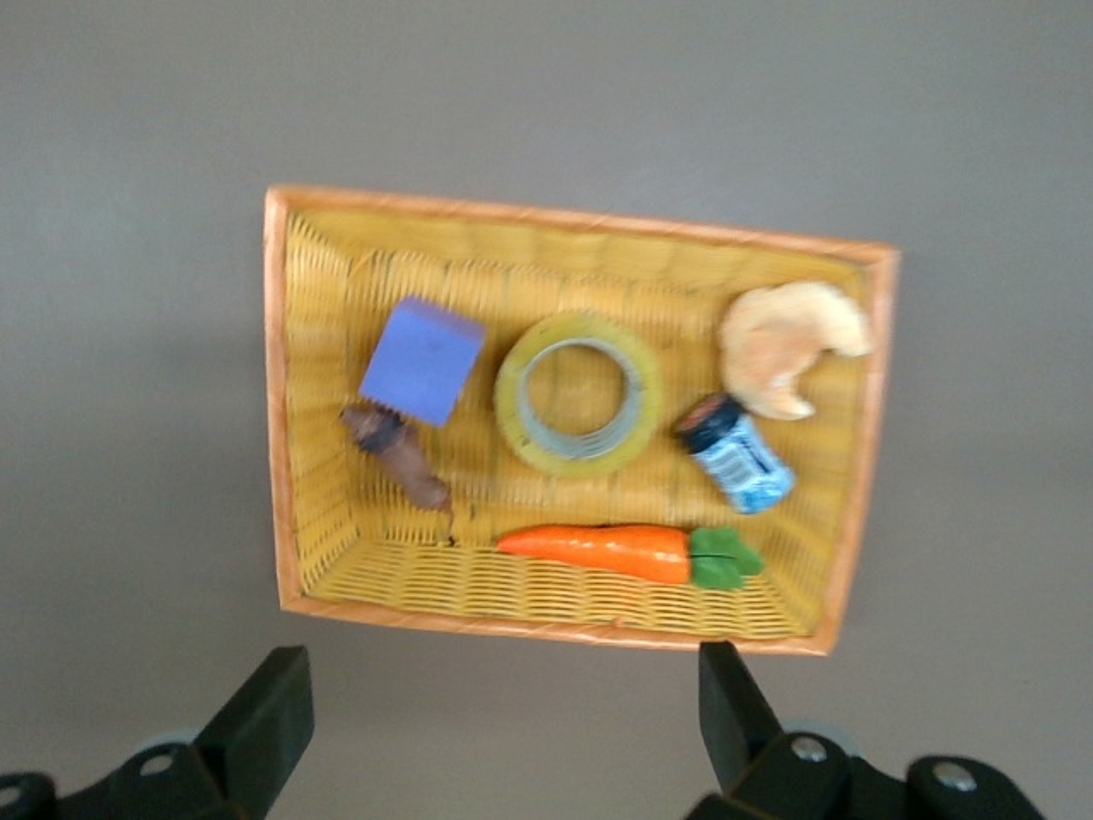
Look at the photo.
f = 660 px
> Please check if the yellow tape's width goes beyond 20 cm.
no
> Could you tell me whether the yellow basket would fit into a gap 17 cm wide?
no
